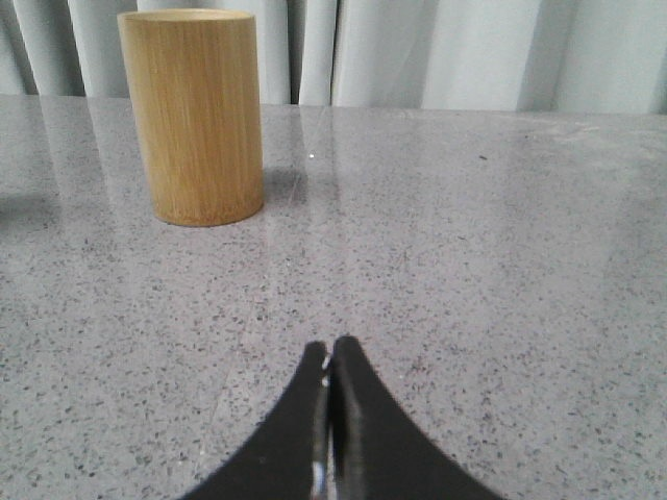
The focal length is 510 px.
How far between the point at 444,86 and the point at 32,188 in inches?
19.50

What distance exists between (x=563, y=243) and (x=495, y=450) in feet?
0.615

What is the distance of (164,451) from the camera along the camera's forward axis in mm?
187

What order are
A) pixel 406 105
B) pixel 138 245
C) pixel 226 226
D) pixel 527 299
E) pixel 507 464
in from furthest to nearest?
pixel 406 105, pixel 226 226, pixel 138 245, pixel 527 299, pixel 507 464

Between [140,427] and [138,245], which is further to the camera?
[138,245]

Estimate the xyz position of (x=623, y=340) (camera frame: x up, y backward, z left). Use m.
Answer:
(-0.049, -0.247, -0.140)

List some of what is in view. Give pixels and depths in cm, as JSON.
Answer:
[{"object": "bamboo cylinder", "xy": [193, 117], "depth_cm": 30.9}]

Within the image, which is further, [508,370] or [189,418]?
[508,370]

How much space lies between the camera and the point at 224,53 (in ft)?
0.994

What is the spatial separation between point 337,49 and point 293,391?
0.614m

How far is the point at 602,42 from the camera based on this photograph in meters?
0.632

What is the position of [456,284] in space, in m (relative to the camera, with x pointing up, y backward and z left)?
(-0.026, -0.288, -0.071)

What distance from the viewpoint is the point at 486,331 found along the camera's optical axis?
0.251 metres

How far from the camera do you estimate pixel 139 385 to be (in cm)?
21.5

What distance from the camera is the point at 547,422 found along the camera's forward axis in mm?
201

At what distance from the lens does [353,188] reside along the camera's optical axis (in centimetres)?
41.6

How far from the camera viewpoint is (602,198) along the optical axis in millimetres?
403

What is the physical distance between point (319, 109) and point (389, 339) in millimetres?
453
